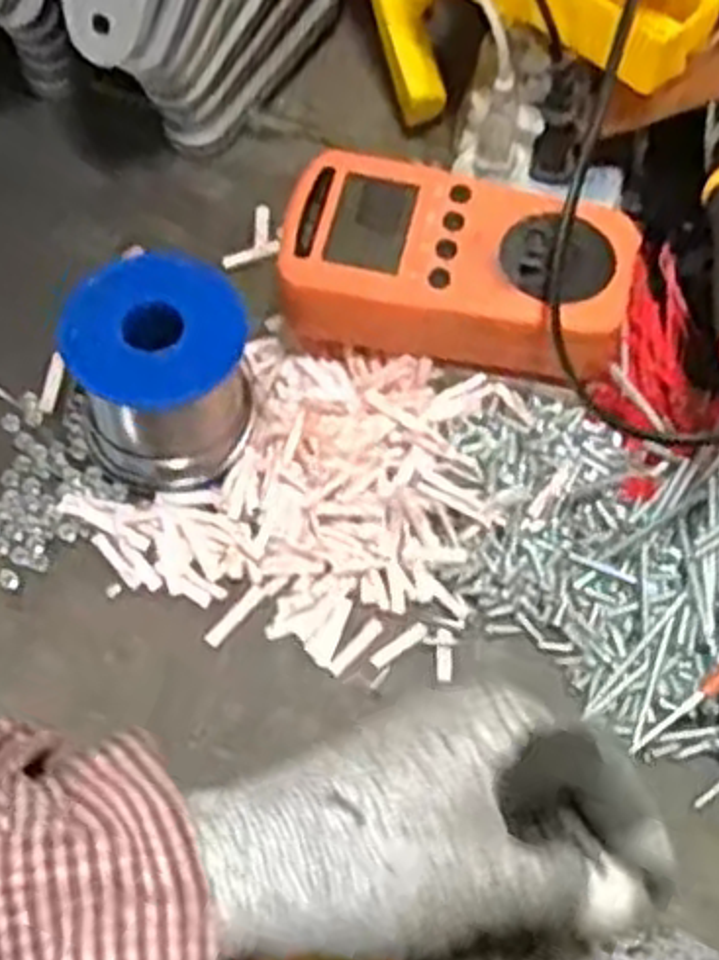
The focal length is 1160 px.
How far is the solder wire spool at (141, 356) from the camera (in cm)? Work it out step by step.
Edges: (157, 250), (157, 490)
Actual size ≈ 9.0 cm
Apparent size = 490 - 250 = 240 px
Distance from the camera = focal length * actual size / apparent size = 1160 * 9.0 / 240 = 43.5 cm
